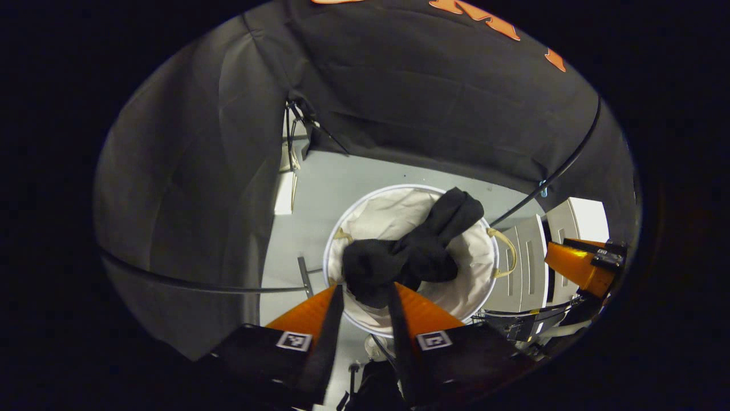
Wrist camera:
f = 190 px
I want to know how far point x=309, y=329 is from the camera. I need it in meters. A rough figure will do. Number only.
0.07

